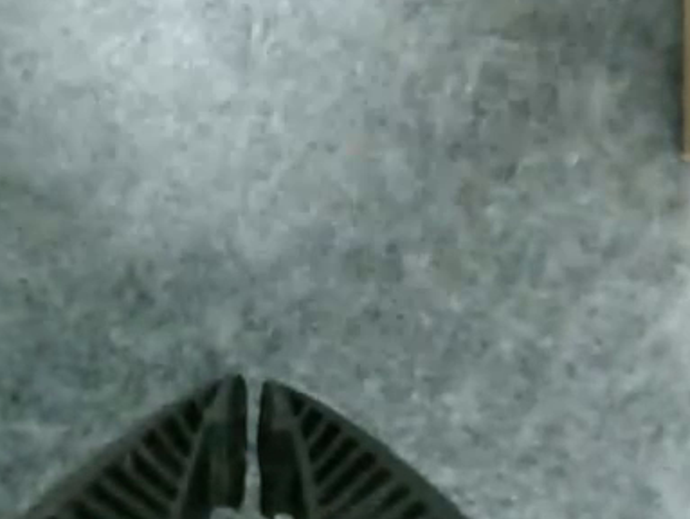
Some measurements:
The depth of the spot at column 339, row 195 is 5 in.
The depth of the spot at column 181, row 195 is 5 in.
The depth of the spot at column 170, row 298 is 5 in.
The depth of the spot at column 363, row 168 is 5 in.
